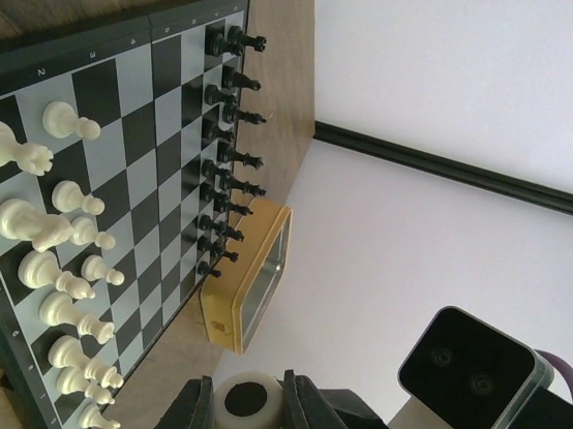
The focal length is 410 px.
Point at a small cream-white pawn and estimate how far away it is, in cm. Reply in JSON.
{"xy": [91, 418], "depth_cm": 30.3}
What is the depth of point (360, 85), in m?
0.727
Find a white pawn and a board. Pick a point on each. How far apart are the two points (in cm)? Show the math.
White pawn: at (61, 121), depth ≈ 17.6 cm
Board: at (132, 72), depth ≈ 22.0 cm
Offset in the image plane ≈ 4.5 cm
Depth offset = 22.0 − 17.6 = 4.4 cm
Distance = √(offset in the image plane² + depth offset²) = √(4.5² + 4.4²) = 6.3 cm
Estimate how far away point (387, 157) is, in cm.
86.6
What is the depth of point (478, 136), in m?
0.729
